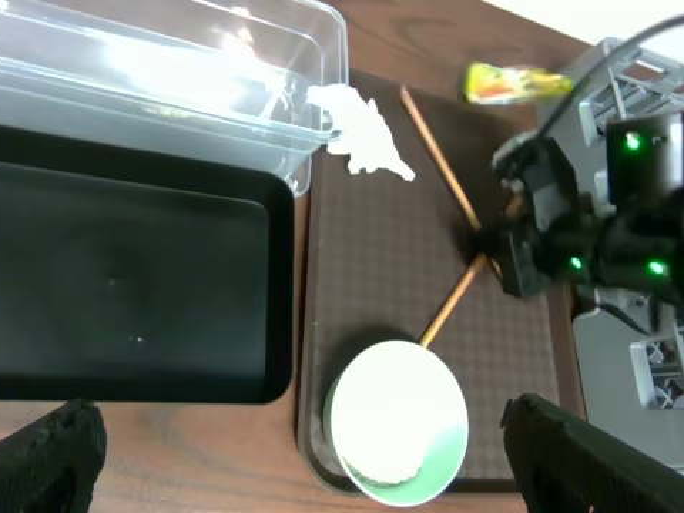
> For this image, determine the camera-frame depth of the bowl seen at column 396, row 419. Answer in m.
The camera is 0.391 metres from the bowl seen at column 396, row 419.
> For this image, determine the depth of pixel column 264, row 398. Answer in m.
The camera is 0.347 metres from pixel column 264, row 398.
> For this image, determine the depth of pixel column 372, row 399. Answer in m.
The camera is 0.388 metres from pixel column 372, row 399.
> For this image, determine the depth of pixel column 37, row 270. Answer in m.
The camera is 0.322 metres from pixel column 37, row 270.
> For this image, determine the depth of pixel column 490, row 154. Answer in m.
The camera is 0.560 metres from pixel column 490, row 154.
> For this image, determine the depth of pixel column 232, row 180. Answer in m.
The camera is 0.384 metres from pixel column 232, row 180.
